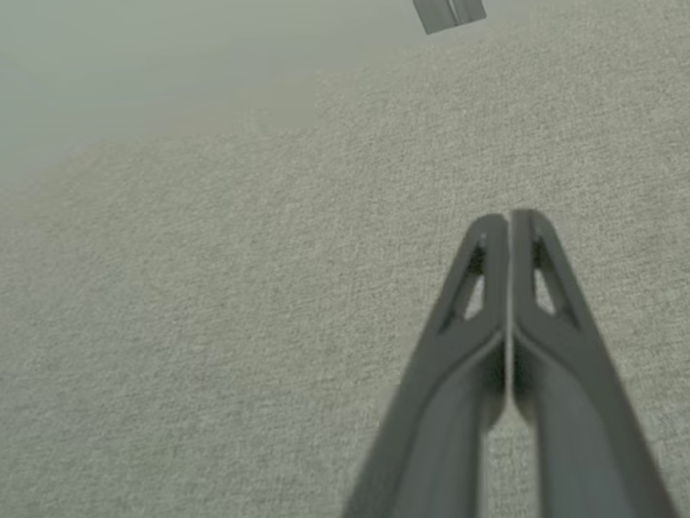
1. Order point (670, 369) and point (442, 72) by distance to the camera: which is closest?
Point (670, 369).
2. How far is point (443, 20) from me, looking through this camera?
Approximately 72.8 centimetres.
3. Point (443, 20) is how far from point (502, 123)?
Approximately 47.6 centimetres.
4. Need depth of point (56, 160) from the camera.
Approximately 53.8 centimetres.
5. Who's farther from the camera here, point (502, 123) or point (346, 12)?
Point (346, 12).
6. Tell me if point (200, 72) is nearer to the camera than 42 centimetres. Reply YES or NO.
NO.
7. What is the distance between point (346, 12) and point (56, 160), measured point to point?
Approximately 36.3 centimetres.
